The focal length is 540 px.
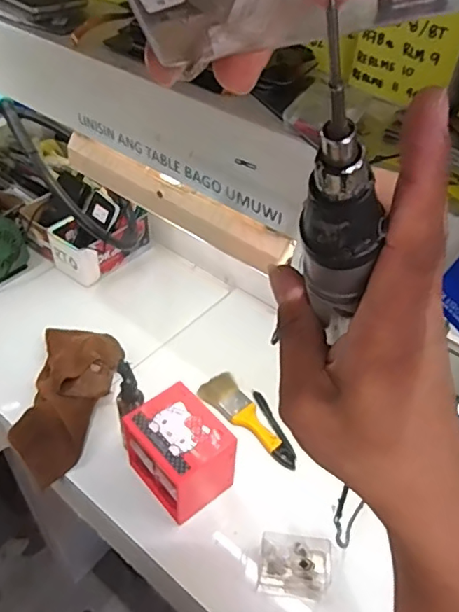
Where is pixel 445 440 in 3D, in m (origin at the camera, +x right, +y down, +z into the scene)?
(0.091, 0.057, 0.225)

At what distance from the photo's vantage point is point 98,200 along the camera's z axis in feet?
3.378

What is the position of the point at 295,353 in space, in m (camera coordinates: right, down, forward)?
(0.029, 0.021, 0.237)

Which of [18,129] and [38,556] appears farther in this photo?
[38,556]

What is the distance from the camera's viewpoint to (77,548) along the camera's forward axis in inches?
53.48

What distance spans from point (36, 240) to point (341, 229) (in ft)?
3.166

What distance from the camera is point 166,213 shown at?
558 mm

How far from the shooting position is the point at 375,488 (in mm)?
224

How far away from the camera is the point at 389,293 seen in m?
0.191

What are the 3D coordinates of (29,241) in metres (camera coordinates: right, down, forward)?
(-0.401, -0.130, 1.081)

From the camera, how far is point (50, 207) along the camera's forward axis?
42.39 inches

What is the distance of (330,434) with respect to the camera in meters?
0.220

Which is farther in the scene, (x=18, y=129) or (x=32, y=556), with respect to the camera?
(x=32, y=556)

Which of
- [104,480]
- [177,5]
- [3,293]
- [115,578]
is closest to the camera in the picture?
[177,5]

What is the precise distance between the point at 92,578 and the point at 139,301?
77.9 centimetres

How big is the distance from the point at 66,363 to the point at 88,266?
0.240m

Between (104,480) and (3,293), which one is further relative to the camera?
(3,293)

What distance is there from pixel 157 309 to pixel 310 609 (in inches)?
22.93

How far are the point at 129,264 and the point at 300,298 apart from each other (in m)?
0.892

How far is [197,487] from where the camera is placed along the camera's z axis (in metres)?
0.695

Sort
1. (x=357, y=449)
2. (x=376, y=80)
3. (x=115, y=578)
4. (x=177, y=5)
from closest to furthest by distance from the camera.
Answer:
(x=177, y=5) < (x=357, y=449) < (x=376, y=80) < (x=115, y=578)

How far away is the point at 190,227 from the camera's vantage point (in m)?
0.545

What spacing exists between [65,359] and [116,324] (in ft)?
0.656
